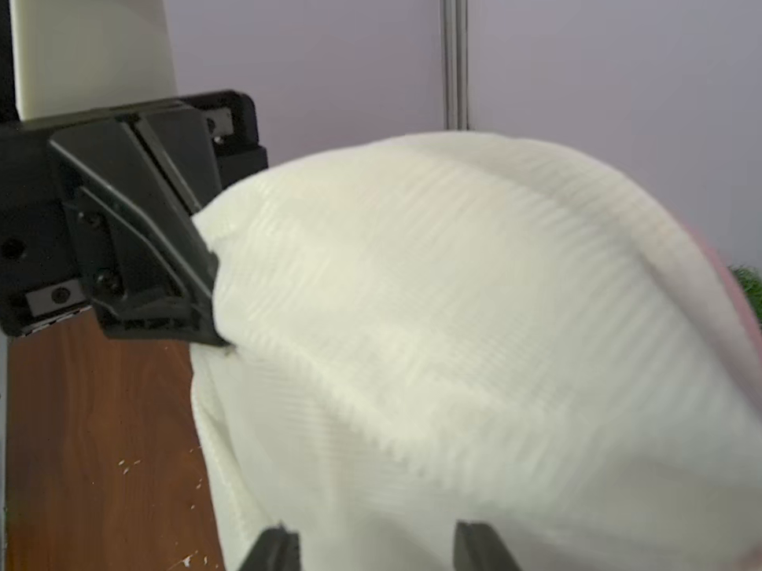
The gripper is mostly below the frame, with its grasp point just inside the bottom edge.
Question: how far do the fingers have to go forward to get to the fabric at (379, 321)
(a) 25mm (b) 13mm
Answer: (a)

